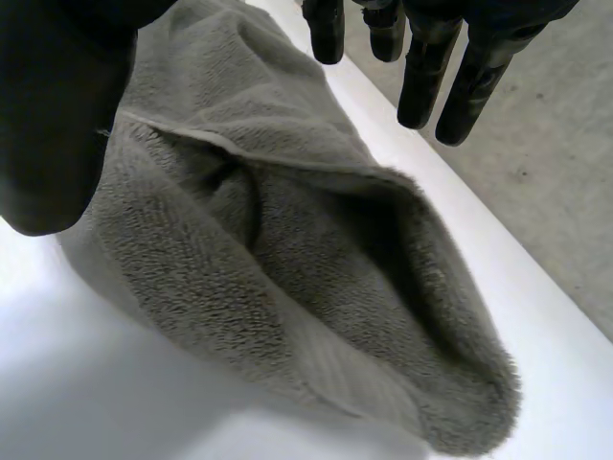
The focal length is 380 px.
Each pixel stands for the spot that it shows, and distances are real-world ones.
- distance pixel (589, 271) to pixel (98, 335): 658 millimeters
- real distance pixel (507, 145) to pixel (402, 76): 224 millimeters
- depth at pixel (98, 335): 220 millimeters
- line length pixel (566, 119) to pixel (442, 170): 187 millimeters
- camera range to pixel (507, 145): 611 millimeters
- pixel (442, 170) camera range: 638 millimeters
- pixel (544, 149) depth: 580 millimeters
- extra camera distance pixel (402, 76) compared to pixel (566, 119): 139 millimeters
